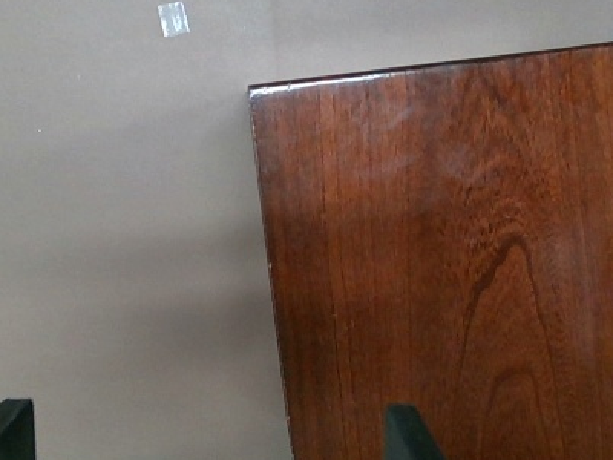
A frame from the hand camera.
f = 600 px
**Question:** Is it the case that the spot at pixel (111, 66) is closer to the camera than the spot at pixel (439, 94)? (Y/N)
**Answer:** N

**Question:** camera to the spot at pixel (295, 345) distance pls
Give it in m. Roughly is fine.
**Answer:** about 0.39 meters

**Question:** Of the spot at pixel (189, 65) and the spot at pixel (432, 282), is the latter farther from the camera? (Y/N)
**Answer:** N

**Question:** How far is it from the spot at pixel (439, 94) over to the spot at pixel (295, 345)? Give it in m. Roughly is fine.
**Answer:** about 0.18 meters

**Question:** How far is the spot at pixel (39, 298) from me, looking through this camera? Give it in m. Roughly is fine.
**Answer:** about 0.57 meters

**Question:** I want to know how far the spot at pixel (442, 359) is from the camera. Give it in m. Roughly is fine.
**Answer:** about 0.40 meters

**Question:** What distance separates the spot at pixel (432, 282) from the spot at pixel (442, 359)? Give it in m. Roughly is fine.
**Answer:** about 0.05 meters

